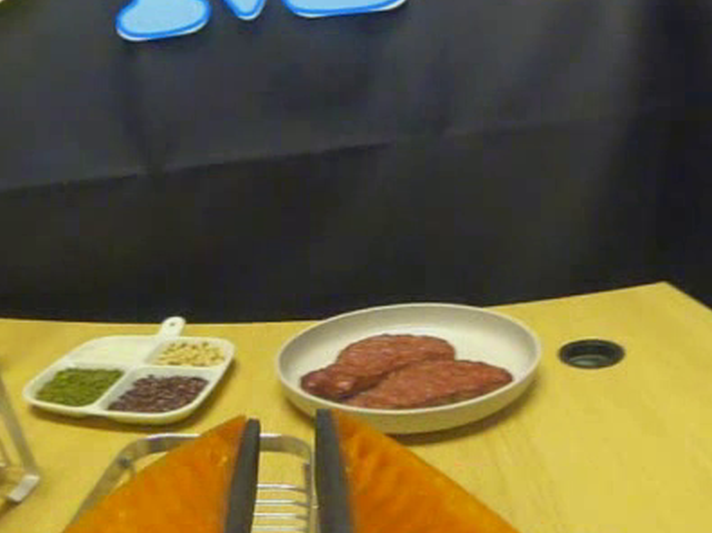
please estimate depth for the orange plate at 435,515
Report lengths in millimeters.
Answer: 100 mm
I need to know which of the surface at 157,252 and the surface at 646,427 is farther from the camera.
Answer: The surface at 157,252
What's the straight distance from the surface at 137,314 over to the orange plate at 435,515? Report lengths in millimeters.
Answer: 628 mm
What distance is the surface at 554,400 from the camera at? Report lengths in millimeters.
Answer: 384 mm
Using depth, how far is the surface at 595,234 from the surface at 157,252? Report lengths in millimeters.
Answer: 504 mm
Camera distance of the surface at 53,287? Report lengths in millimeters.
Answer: 658 mm
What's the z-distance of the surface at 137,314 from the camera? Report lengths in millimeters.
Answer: 666 mm
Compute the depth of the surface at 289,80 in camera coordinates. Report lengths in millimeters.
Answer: 604 mm
